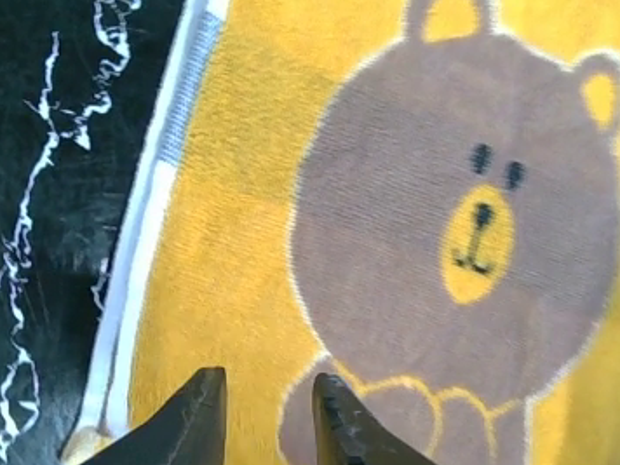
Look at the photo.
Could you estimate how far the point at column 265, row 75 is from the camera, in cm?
22.4
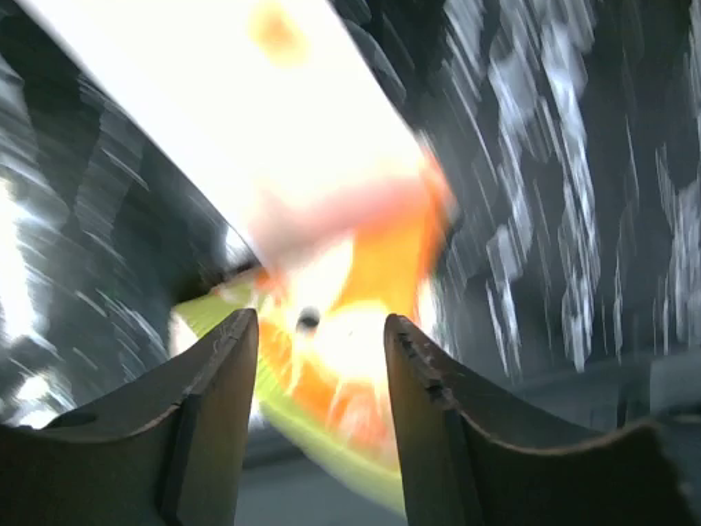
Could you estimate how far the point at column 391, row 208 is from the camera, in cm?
32.4
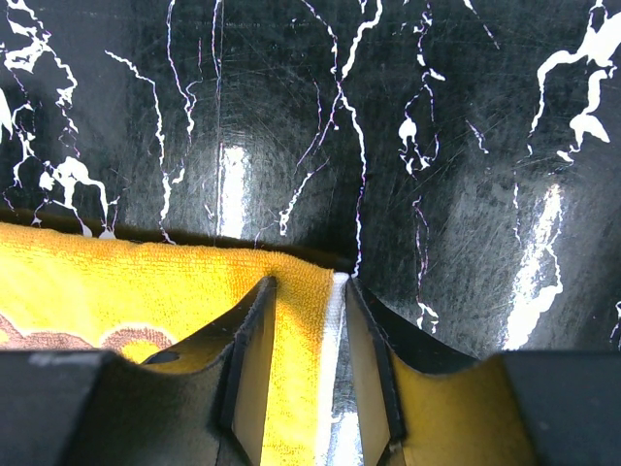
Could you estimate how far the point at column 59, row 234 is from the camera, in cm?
16.0
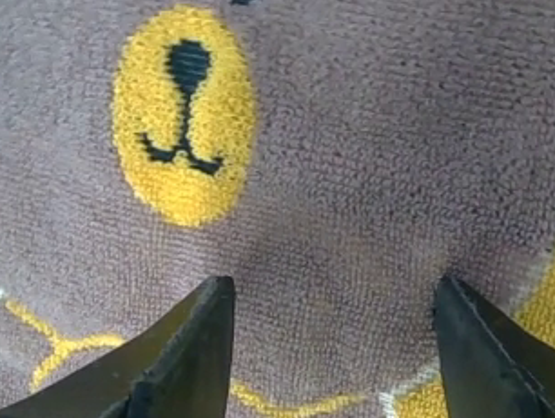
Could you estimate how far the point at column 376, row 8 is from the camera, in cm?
13.4
